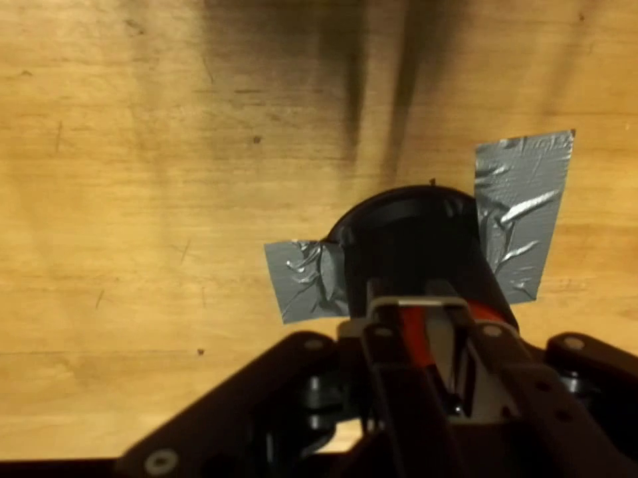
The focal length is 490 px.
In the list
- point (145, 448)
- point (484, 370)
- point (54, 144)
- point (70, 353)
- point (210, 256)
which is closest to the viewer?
point (145, 448)

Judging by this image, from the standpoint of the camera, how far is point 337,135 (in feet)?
0.768

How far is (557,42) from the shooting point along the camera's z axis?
0.211 meters

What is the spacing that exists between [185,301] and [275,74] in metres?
0.156

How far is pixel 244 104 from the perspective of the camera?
222 millimetres

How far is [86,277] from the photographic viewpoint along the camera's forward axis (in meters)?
0.285

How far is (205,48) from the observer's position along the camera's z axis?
205 millimetres

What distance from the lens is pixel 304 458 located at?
11.6 cm

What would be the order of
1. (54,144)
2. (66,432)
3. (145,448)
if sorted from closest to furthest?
1. (145,448)
2. (54,144)
3. (66,432)

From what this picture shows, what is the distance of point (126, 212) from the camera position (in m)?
0.257

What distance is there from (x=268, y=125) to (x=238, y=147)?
18 millimetres

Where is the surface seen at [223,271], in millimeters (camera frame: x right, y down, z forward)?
(-56, 19, 287)

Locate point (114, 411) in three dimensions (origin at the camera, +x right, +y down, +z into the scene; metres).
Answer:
(-0.158, 0.133, 0.376)

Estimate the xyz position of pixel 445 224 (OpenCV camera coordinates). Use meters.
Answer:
(0.065, -0.007, 0.249)

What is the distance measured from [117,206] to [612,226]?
275 mm

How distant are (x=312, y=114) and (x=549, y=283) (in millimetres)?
191

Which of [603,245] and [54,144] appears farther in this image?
[603,245]

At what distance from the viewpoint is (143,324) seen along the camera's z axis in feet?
1.030

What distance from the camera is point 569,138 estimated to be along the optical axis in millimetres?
242

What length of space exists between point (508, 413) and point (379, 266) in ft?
0.458

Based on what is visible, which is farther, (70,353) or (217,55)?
(70,353)

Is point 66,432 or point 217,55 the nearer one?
point 217,55

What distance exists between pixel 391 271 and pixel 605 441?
15.1cm
